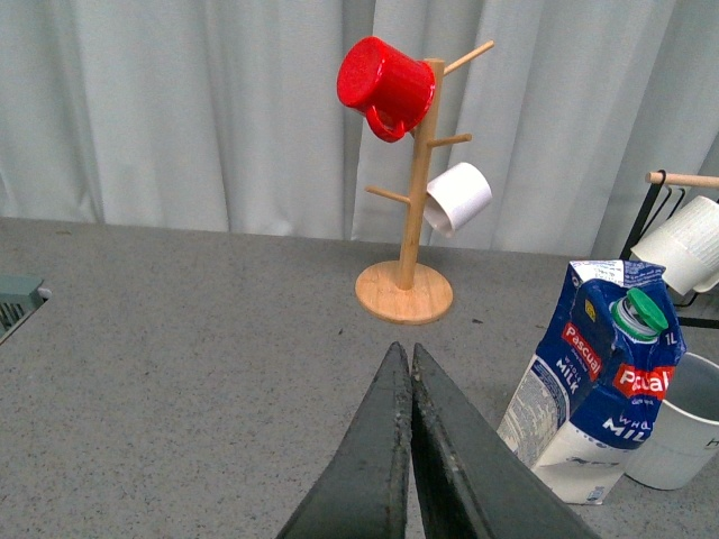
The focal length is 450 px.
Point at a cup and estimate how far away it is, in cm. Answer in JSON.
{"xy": [682, 442], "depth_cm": 34.9}
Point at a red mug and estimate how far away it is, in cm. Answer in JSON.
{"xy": [388, 84], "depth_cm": 39.7}
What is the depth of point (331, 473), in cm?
6.3
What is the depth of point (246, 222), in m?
0.722
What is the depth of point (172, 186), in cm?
68.4
